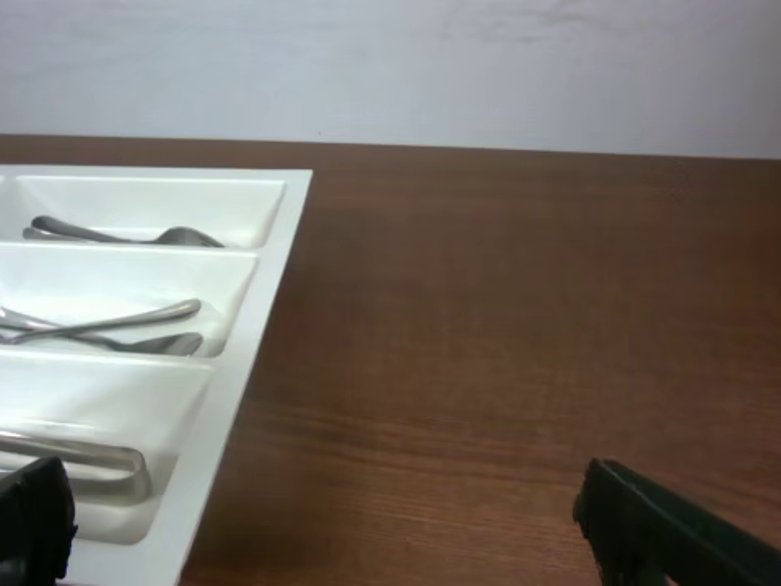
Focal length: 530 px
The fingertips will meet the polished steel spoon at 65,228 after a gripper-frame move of 225 millimetres left, 68 millimetres down and 360 millimetres forward.
